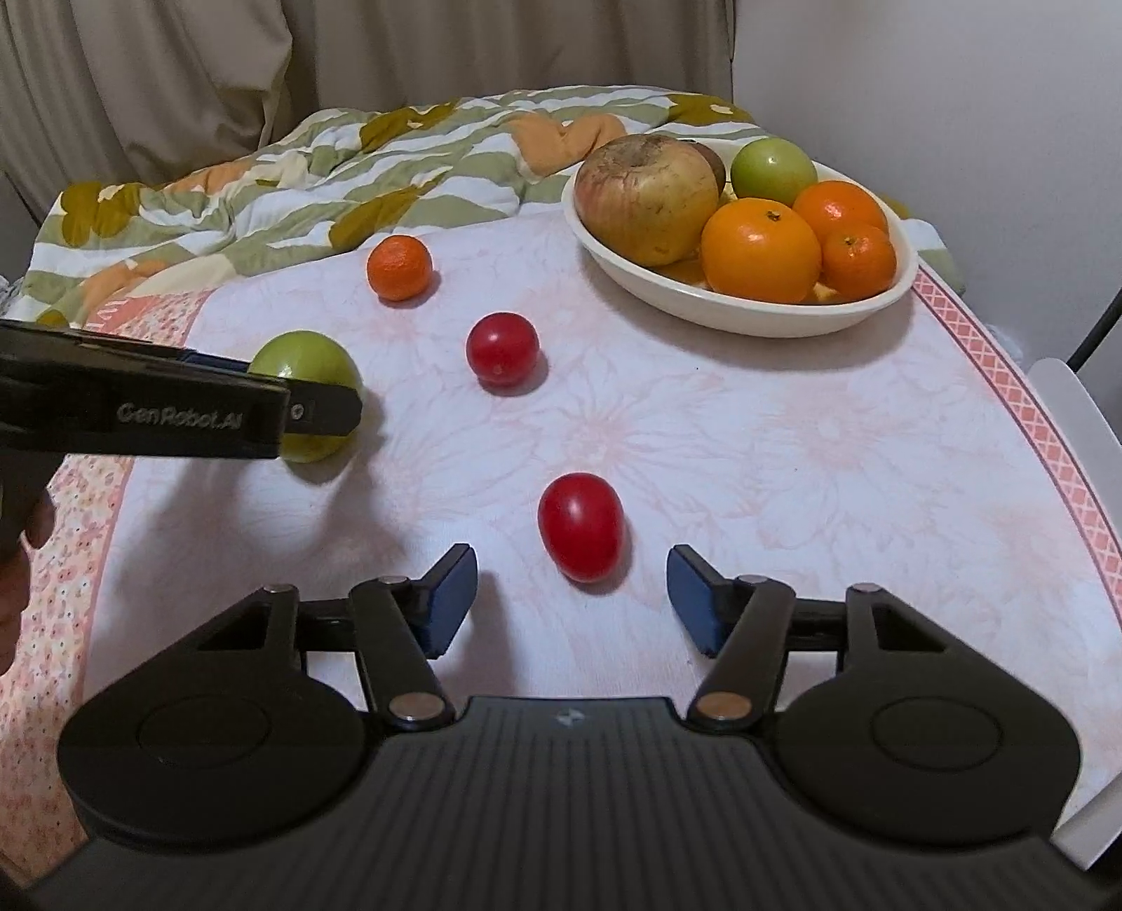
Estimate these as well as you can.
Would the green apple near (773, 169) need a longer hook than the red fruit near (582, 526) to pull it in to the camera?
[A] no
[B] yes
[B]

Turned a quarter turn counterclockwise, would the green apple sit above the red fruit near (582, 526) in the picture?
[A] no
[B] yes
[B]

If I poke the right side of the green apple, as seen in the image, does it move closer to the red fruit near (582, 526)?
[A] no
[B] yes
[B]

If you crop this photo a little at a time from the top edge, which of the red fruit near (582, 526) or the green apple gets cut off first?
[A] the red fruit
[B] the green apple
[B]

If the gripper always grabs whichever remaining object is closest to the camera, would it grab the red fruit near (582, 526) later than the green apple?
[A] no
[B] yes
[A]

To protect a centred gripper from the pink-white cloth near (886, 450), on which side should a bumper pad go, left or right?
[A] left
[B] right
[B]

